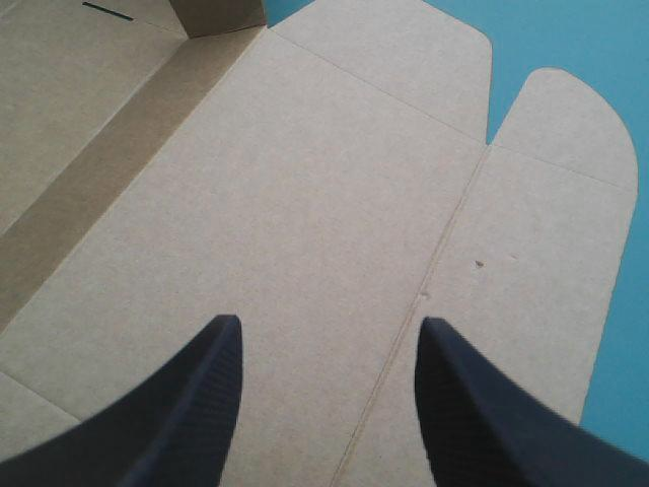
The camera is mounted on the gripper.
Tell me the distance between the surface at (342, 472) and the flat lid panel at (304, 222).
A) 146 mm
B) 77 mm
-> A)
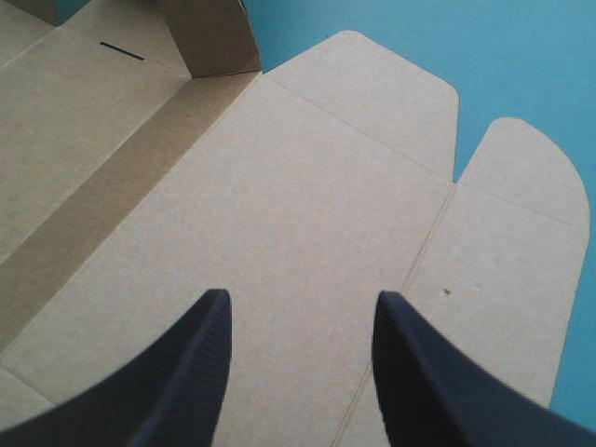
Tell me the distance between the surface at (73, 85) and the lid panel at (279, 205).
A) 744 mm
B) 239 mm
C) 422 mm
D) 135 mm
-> B)
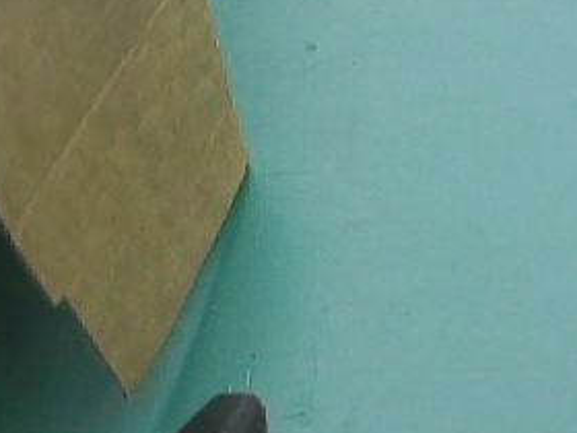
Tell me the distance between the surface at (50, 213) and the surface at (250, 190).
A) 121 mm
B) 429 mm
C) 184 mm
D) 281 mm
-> A)
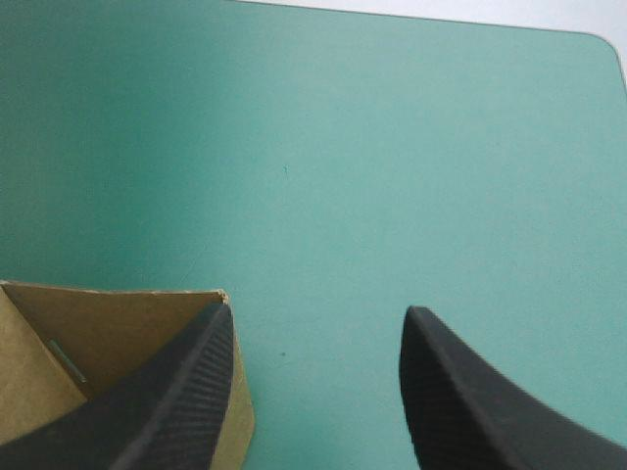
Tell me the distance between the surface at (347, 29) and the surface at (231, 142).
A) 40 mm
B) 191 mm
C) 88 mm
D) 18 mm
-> B)
